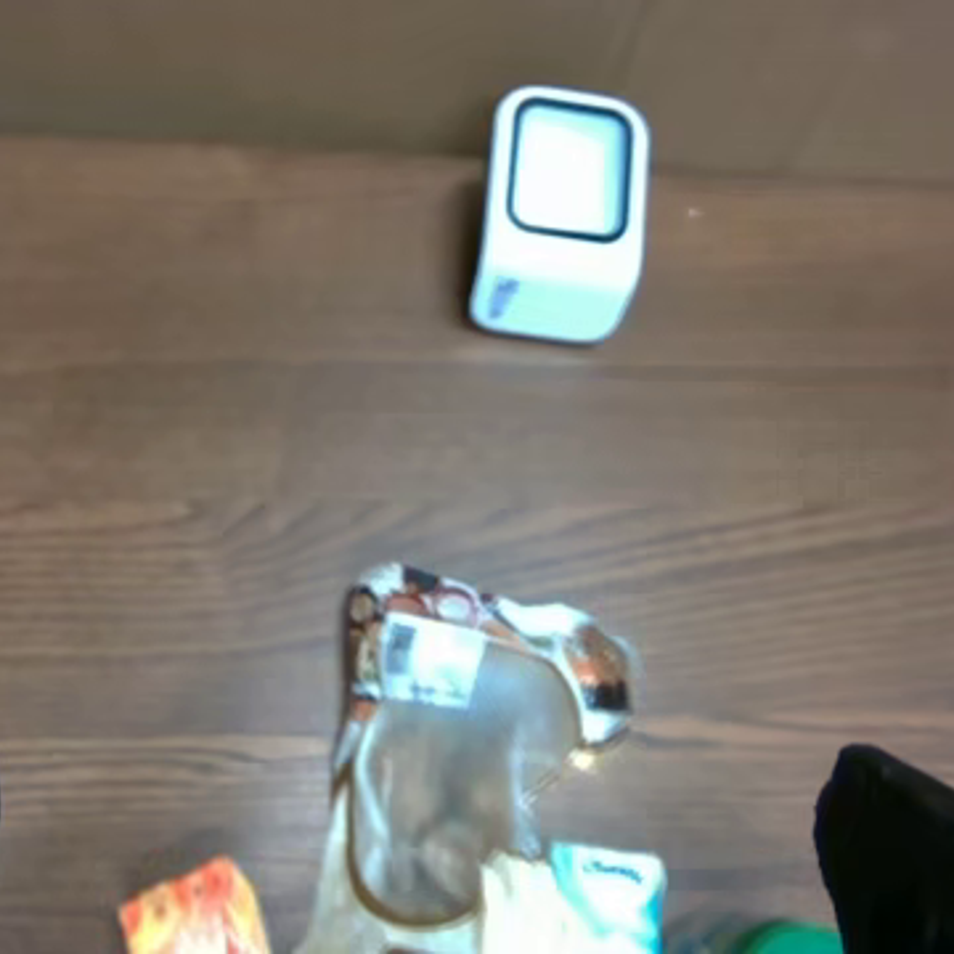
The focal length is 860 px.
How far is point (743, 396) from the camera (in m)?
0.535
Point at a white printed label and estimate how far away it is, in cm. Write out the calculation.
Position in the image: (430, 650)
Edges: (422, 704), (436, 620)
Apparent span = sqrt((436 - 422)**2 + (704 - 620)**2) = 85 px
Real span ~ 3.8 cm
Depth = focal length * real span / apparent span = 860 * 3.8 / 85 = 38.4 cm
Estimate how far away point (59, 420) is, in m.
0.472
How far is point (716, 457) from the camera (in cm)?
51.4
